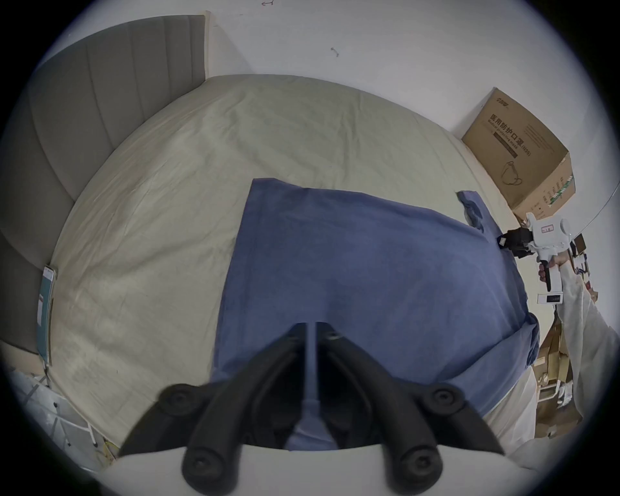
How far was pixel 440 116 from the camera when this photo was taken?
2.282 feet

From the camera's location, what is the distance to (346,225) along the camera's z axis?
0.197 metres

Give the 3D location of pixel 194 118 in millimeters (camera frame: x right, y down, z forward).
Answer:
(-262, -294, 291)

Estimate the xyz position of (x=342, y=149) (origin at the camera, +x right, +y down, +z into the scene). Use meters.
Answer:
(0.058, -0.181, 0.300)

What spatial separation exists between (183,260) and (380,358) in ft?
0.696

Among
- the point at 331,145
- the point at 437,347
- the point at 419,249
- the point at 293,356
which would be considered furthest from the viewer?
the point at 331,145

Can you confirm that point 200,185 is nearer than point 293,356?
No

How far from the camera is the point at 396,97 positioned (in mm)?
662

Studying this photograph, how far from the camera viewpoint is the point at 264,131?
28.8 cm

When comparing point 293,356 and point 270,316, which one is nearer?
point 293,356

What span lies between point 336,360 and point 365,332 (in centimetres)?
9.7

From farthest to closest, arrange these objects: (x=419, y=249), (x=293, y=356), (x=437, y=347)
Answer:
(x=419, y=249) → (x=437, y=347) → (x=293, y=356)

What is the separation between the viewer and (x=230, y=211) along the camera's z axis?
19.6 centimetres

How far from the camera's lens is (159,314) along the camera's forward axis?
0.130 m

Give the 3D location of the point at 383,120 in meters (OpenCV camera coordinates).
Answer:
(0.226, -0.397, 0.449)

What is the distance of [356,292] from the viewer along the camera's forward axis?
0.165 metres

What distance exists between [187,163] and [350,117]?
40.2cm

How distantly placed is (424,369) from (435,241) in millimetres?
165

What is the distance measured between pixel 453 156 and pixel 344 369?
772 mm

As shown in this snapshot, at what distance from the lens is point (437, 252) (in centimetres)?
20.7

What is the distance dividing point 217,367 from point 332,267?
0.455 feet

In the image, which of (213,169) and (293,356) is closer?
(293,356)

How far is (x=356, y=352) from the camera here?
66 mm
